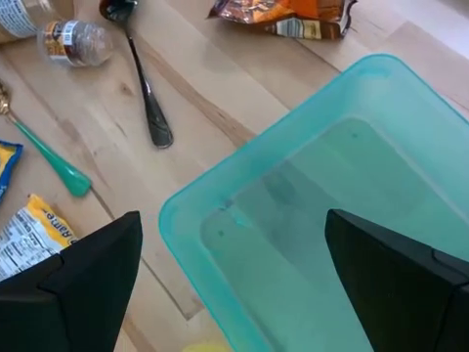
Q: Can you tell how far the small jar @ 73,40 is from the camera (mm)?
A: 286 mm
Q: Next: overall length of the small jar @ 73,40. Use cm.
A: 6.7 cm
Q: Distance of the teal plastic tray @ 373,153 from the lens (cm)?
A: 25.0 cm
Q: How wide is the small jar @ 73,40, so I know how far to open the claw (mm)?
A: 40 mm
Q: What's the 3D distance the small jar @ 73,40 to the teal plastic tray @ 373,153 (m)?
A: 0.276 m
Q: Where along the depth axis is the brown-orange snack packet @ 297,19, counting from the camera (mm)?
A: 272 mm
